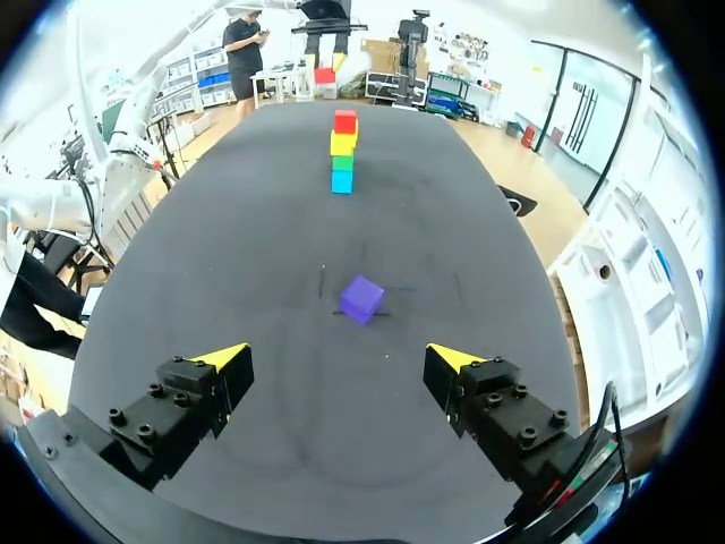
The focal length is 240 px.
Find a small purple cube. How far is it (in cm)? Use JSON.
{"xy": [360, 299], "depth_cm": 21.2}
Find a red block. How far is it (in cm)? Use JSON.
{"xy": [346, 118], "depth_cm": 28.8}
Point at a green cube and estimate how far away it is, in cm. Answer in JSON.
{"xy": [341, 163], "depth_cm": 32.9}
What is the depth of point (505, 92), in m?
2.75
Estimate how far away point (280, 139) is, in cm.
49.3
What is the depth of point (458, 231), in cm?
31.8
